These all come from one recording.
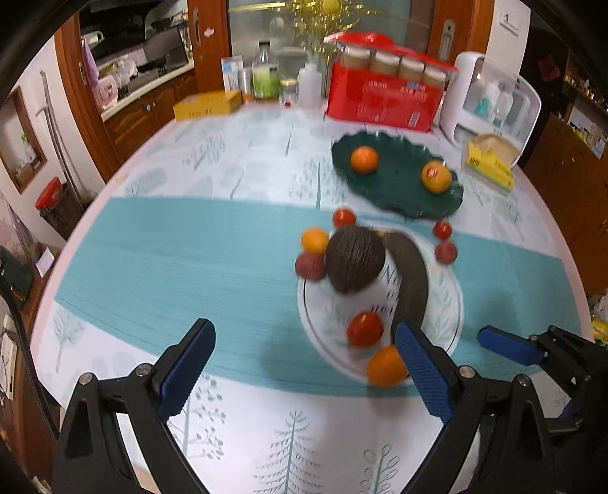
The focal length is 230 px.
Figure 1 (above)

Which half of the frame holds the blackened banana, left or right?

right

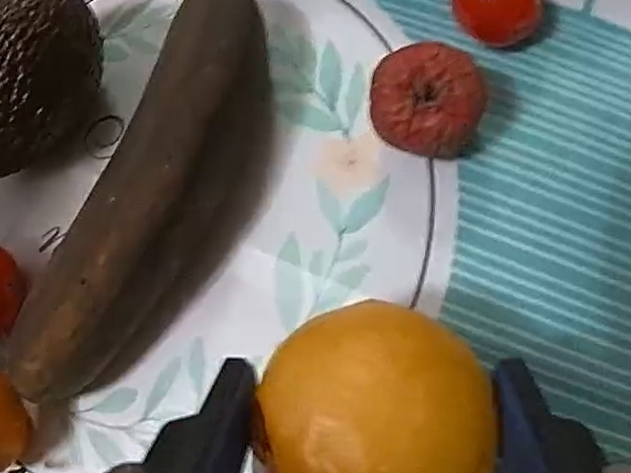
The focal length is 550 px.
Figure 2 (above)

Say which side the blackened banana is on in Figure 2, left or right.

left

